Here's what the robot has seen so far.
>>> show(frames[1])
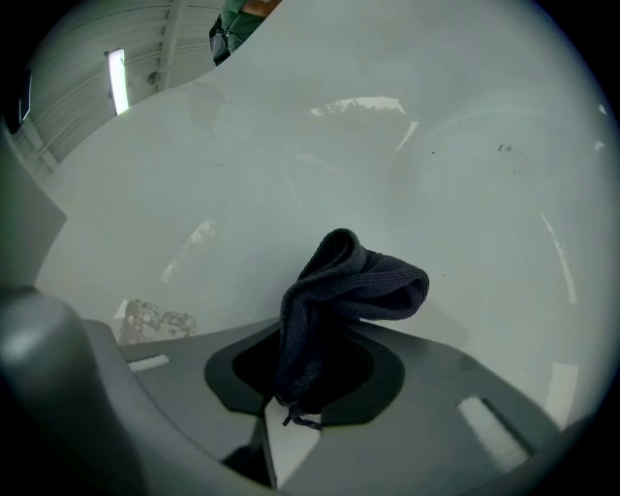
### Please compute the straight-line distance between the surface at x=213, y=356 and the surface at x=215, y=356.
0.1 cm

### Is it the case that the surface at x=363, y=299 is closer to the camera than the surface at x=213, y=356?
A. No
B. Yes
A.

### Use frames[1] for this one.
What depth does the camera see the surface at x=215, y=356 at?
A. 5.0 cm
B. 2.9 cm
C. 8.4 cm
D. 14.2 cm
A.

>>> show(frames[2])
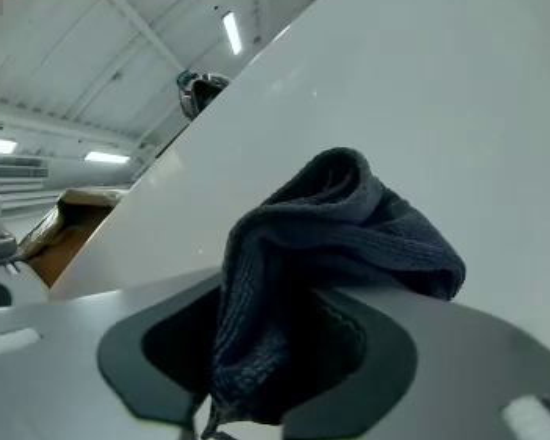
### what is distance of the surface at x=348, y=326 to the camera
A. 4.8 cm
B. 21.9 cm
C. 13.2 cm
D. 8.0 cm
D.

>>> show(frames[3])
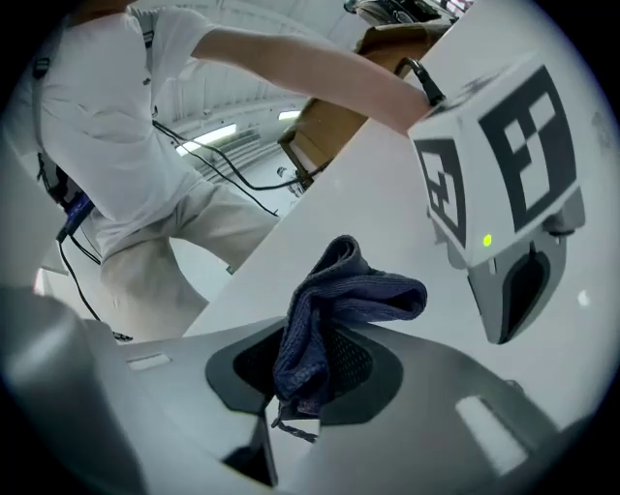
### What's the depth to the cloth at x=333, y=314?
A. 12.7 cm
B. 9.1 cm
B.

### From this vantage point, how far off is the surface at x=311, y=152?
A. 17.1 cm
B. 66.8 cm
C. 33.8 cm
C.

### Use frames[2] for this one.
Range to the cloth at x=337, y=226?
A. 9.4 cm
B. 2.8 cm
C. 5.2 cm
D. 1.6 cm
A.

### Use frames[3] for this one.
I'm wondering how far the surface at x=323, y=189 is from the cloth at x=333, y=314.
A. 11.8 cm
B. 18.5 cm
B.

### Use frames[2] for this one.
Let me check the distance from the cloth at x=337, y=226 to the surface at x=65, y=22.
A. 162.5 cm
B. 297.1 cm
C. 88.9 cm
B.

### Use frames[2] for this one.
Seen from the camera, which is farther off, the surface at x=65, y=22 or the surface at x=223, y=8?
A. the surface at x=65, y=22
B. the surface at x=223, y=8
B.

